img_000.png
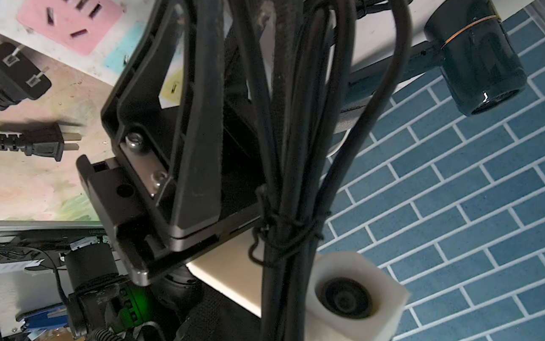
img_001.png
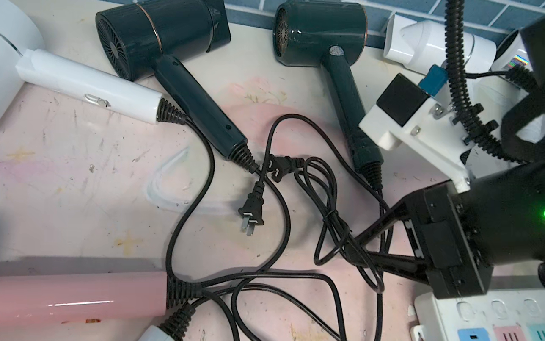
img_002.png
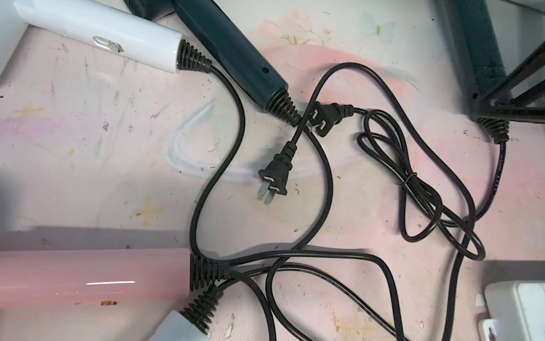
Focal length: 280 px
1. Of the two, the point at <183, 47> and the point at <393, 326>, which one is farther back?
point at <183, 47>
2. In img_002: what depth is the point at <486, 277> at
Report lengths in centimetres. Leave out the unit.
25
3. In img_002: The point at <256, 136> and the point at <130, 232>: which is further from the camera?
point at <256, 136>
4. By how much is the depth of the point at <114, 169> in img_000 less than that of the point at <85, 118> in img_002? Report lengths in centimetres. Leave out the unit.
12
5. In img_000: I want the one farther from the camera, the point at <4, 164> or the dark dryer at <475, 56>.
dark dryer at <475, 56>
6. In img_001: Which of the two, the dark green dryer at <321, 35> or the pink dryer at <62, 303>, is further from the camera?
dark green dryer
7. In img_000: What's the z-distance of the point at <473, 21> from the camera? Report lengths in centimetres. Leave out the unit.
34
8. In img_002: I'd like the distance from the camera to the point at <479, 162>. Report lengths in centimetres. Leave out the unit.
29
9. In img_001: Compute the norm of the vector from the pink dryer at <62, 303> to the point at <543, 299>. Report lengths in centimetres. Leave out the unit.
44
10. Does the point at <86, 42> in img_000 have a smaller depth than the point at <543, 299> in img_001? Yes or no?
Yes.
